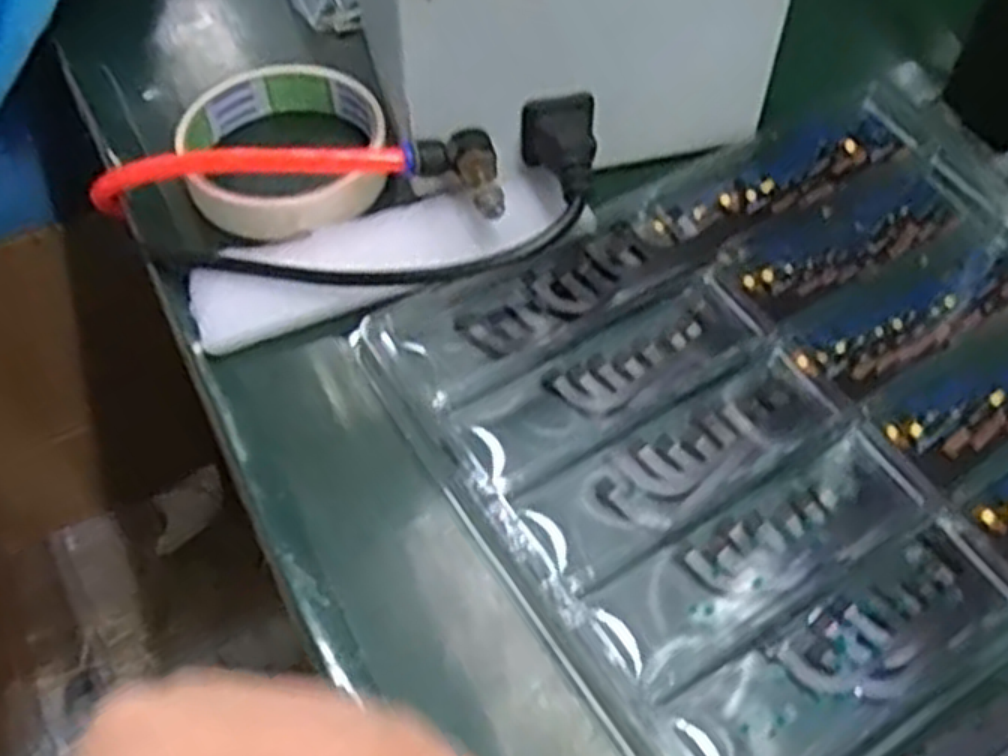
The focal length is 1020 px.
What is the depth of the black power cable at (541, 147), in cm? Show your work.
Edge pixels: (153, 267), (594, 98)
True span ~ 18.1 cm
Apparent span = sqrt((594 - 153)**2 + (267 - 98)**2) = 472 px
Depth = focal length * true span / apparent span = 1020 * 18.1 / 472 = 39.1 cm
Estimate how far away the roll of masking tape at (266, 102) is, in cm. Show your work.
Edge pixels: (173, 141), (387, 141)
True span ~ 9.0 cm
Apparent span = 387 - 173 = 214 px
Depth = focal length * true span / apparent span = 1020 * 9.0 / 214 = 42.9 cm
